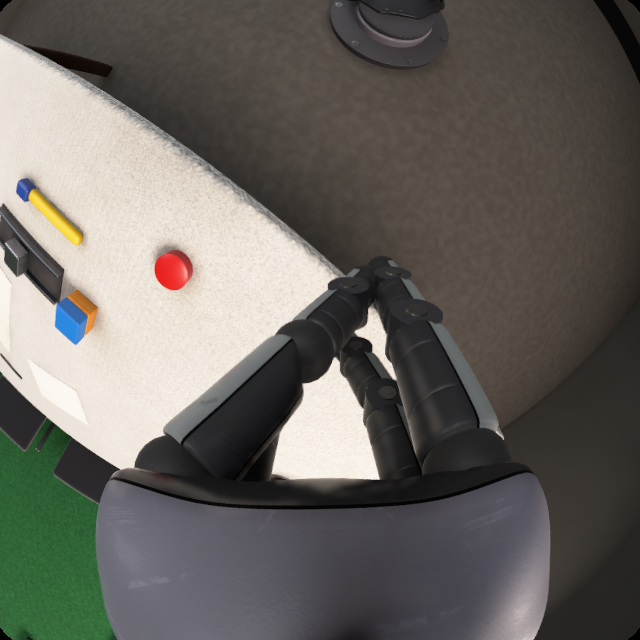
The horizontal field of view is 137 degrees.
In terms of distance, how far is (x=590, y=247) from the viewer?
3.370ft

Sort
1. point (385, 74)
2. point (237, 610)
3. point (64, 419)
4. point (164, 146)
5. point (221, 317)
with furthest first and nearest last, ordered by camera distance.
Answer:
point (385, 74) → point (64, 419) → point (221, 317) → point (164, 146) → point (237, 610)

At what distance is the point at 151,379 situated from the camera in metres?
0.44

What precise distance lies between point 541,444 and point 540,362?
750 millimetres

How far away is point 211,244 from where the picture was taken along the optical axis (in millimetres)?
313

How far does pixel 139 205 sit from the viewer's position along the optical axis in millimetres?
277

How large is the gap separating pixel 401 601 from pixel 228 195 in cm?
34.2

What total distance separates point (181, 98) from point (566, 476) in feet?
10.72

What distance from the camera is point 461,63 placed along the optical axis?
0.63 meters

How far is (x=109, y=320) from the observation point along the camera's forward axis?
0.37m

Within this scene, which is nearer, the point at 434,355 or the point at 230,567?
the point at 230,567

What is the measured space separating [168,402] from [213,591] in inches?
22.28

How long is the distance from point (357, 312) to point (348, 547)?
7.6 cm

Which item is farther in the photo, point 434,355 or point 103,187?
point 103,187

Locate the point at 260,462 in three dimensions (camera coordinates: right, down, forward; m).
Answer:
(-0.020, 0.047, 0.078)

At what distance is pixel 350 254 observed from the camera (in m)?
1.12

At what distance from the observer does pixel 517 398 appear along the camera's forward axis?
5.587ft

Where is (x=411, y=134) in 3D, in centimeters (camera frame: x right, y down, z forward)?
(36.2, -73.5, 84.1)

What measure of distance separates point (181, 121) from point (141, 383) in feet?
3.35

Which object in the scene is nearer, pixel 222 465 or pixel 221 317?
pixel 222 465

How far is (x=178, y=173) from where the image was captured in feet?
0.86

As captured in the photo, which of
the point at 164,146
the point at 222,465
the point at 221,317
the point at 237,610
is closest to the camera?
the point at 237,610

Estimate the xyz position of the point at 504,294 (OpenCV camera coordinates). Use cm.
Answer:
(100.5, -13.9, 121.6)
